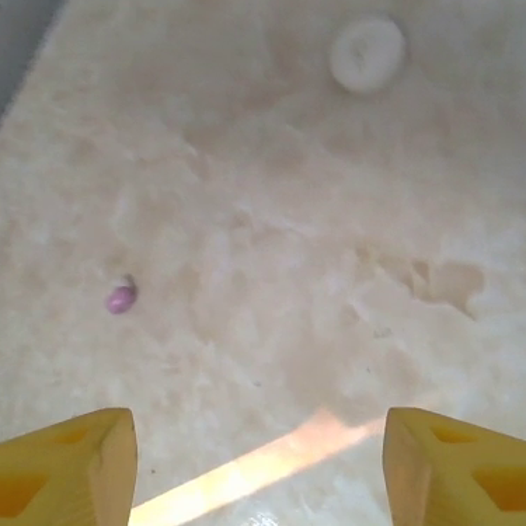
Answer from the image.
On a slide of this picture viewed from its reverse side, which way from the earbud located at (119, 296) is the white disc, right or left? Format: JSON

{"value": "left"}

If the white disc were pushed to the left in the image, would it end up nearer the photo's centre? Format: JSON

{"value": "yes"}

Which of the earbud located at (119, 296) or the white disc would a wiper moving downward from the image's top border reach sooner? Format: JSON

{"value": "the white disc"}

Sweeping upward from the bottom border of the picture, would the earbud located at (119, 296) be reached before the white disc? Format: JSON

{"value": "yes"}

